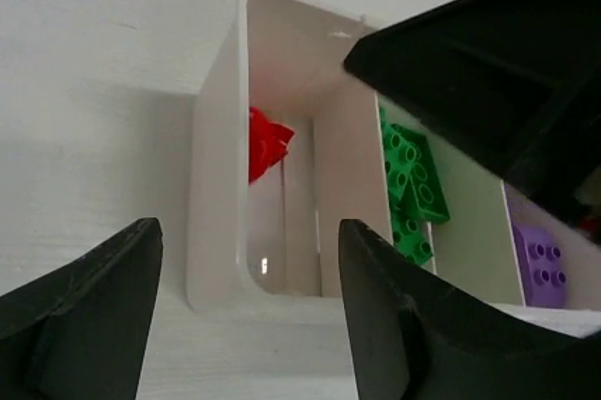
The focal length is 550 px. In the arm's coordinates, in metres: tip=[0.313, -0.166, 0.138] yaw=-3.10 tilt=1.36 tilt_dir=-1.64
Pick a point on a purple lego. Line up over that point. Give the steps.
Purple lego: pixel (538, 261)
Going straight down, the gripper lands at: (135, 317)
Gap right in the picture ~ 0.237 m
Gap up in the picture ~ 0.046 m
Picture right, in the arm's axes = (cos(yaw), sin(yaw)) = (cos(-3.10), sin(-3.10)) = (-0.999, -0.042)
Picture up, in the arm's axes = (-sin(yaw), cos(yaw)) = (0.042, -0.999)
Move = gap right * picture right + gap up * picture up = 0.237 * (-0.999, -0.042) + 0.046 * (0.042, -0.999) = (-0.235, -0.056) m
Goal = tip + move = (0.313, -0.166) + (-0.235, -0.056) = (0.078, -0.222) m
Distance to move = sqrt((-0.235)**2 + (-0.056)**2) = 0.242 m
Lined up already (within 0.02 m)? 0.242 >= 0.02, so no
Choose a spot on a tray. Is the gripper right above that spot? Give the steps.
Tray: pixel (219, 177)
Going straight down, the gripper lands at: (135, 317)
Gap right in the picture ~ 0.014 m
Gap up in the picture ~ 0.048 m
Picture right, in the arm's axes = (cos(yaw), sin(yaw)) = (cos(-3.10), sin(-3.10)) = (-0.999, -0.042)
Picture up, in the arm's axes = (-sin(yaw), cos(yaw)) = (0.042, -0.999)
Move = gap right * picture right + gap up * picture up = 0.014 * (-0.999, -0.042) + 0.048 * (0.042, -0.999) = (-0.012, -0.049) m
Goal = tip + move = (0.313, -0.166) + (-0.012, -0.049) = (0.301, -0.215) m
Distance to move = sqrt((-0.012)**2 + (-0.049)**2) = 0.050 m
Lined up (within 0.02 m)? 0.050 >= 0.02, so no
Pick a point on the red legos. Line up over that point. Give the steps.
Red legos: pixel (268, 142)
Going straight down, the gripper lands at: (135, 317)
Gap right in the picture ~ 0.057 m
Gap up in the picture ~ 0.096 m
Picture right, in the arm's axes = (cos(yaw), sin(yaw)) = (cos(-3.10), sin(-3.10)) = (-0.999, -0.042)
Picture up, in the arm's axes = (-sin(yaw), cos(yaw)) = (0.042, -0.999)
Move = gap right * picture right + gap up * picture up = 0.057 * (-0.999, -0.042) + 0.096 * (0.042, -0.999) = (-0.053, -0.098) m
Goal = tip + move = (0.313, -0.166) + (-0.053, -0.098) = (0.260, -0.264) m
Distance to move = sqrt((-0.053)**2 + (-0.098)**2) = 0.111 m
Lined up already (within 0.02 m)? 0.111 >= 0.02, so no
